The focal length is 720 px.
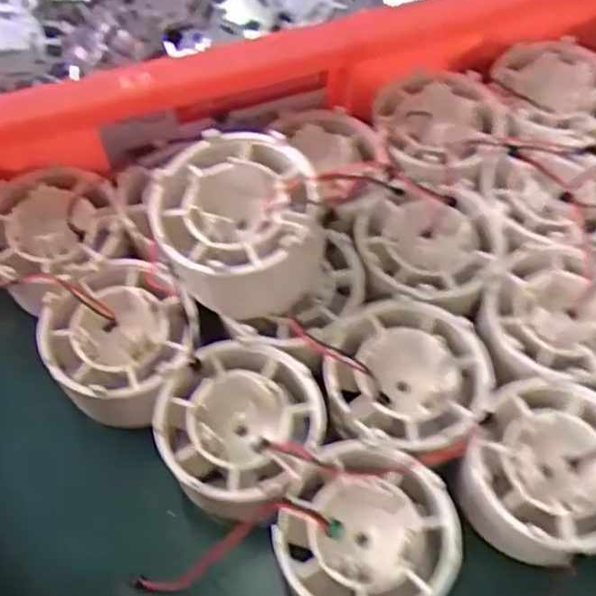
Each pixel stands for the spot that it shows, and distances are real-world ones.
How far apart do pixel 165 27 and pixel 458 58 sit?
0.479ft

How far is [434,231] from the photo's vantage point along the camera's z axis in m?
0.274

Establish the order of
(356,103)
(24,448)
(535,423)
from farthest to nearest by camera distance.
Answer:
(356,103) > (24,448) > (535,423)

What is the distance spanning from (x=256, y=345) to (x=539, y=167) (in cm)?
12.9

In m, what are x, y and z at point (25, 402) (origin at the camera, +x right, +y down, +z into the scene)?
(-0.102, 0.039, 0.266)

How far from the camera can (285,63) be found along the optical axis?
26.0 centimetres

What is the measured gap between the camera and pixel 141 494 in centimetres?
24.7

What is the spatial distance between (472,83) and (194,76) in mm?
114

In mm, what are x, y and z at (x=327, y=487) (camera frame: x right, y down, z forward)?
(9, 57, 213)

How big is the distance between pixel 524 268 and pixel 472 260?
18mm

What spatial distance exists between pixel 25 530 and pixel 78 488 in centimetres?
2.1

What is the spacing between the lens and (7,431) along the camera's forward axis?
25.8 cm

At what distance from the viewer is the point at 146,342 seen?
9.61 inches

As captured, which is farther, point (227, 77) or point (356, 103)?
point (356, 103)

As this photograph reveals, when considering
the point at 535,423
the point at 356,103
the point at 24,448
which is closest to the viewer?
the point at 535,423

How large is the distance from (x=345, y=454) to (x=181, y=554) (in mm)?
69

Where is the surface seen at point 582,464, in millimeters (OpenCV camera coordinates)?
(90, 53, 228)

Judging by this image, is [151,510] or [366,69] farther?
[366,69]

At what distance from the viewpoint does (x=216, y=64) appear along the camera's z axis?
0.259m

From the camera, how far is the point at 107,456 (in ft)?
0.837

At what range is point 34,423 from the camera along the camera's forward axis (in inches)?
10.29

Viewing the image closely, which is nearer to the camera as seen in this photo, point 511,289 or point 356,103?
point 511,289

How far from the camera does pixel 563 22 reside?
30.2cm
